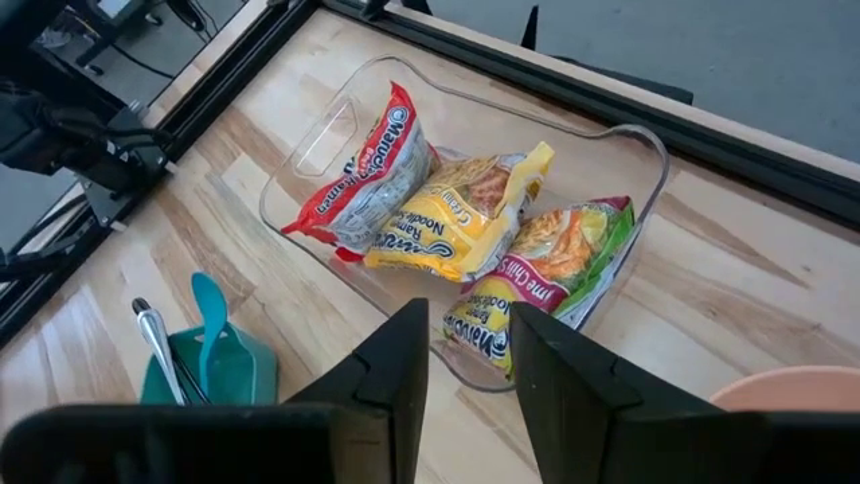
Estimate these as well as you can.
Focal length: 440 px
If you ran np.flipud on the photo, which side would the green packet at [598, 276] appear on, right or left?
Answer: Right
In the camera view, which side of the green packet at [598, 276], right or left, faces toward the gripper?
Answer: Left
